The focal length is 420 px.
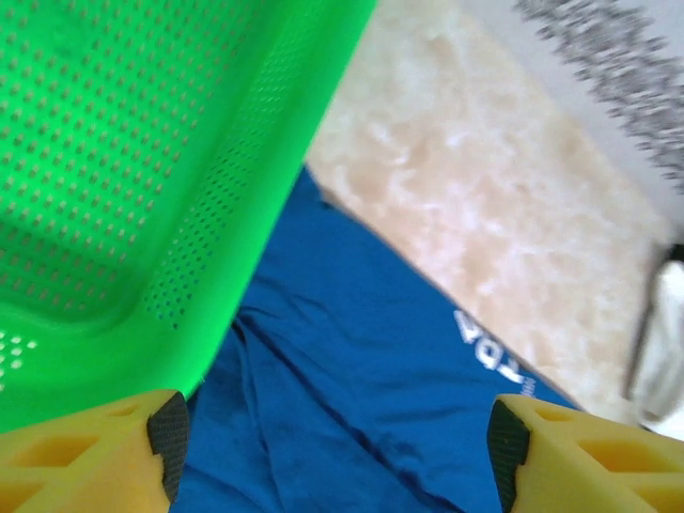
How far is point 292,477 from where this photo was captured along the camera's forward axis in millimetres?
273

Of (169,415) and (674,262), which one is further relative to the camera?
(674,262)

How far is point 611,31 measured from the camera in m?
0.349

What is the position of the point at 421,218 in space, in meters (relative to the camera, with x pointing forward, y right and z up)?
(0.354, 0.073, 0.035)

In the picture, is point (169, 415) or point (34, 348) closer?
point (169, 415)

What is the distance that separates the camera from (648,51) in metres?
0.353

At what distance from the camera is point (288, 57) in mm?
248

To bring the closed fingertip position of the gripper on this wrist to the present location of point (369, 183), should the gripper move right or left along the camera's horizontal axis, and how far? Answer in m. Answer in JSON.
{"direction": "right", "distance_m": 0.026}

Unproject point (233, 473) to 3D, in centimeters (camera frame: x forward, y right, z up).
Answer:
(25.9, -6.3, -13.3)

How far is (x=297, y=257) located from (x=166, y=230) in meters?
0.085

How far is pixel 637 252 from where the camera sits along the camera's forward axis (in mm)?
504

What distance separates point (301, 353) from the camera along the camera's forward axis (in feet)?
0.947

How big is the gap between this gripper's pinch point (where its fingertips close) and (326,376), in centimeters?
20.9

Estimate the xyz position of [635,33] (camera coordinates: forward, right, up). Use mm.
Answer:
(343, 248, 187)

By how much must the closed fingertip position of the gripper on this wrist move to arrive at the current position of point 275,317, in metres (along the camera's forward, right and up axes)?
(0.184, -0.040, -0.004)

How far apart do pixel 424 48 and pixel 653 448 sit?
36.2 centimetres

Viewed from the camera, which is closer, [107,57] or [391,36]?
[107,57]

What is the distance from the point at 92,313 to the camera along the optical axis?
23.9 centimetres

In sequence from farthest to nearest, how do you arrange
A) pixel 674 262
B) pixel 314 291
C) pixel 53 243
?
1. pixel 674 262
2. pixel 314 291
3. pixel 53 243

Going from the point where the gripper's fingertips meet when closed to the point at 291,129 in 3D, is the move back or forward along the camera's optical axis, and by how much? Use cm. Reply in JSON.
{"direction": "forward", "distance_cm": 10.2}

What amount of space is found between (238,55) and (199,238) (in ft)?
0.461

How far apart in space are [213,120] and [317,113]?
101 millimetres

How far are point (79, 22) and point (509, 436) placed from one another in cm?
29.3

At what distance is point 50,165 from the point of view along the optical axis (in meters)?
0.231

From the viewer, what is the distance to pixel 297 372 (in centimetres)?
28.8

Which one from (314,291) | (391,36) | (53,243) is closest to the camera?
(53,243)

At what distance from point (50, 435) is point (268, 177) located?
13.9cm
